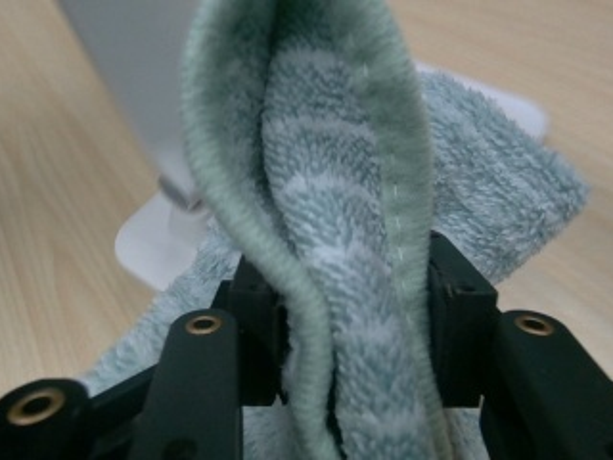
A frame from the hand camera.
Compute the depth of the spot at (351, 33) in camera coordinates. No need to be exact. Approximately 66 mm.
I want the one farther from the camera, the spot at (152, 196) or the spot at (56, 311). The spot at (152, 196).
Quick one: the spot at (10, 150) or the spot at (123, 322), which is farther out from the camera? The spot at (10, 150).
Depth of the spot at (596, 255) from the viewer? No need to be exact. Approximately 161 mm.
